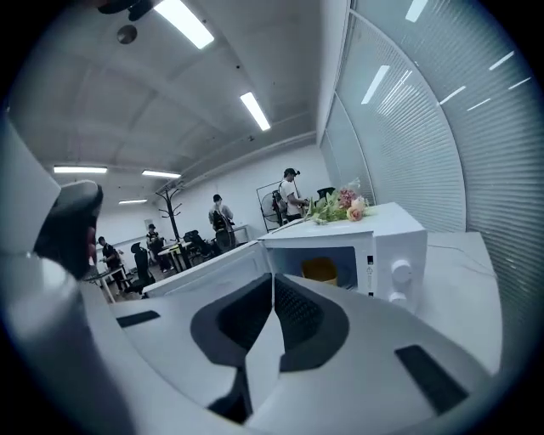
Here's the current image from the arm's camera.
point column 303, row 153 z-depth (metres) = 3.99
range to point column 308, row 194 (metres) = 4.16
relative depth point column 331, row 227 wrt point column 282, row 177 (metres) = -3.90
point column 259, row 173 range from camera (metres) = 4.42
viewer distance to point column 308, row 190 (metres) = 4.14
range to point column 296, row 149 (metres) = 4.02
